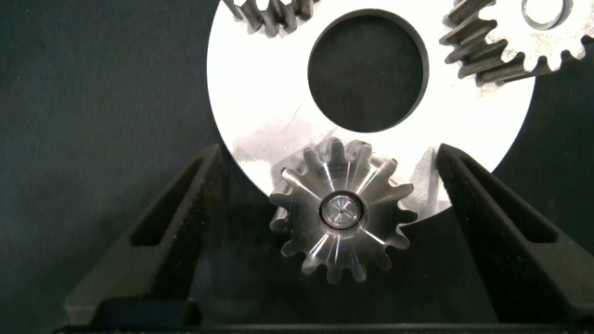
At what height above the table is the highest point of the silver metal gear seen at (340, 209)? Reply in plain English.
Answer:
It reaches 1.4 in.
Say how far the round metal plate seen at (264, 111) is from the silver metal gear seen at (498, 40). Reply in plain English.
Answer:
Roughly 3.4 in in a straight line.
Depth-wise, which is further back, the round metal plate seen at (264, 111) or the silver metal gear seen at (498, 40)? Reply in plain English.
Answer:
The round metal plate is the farther one.
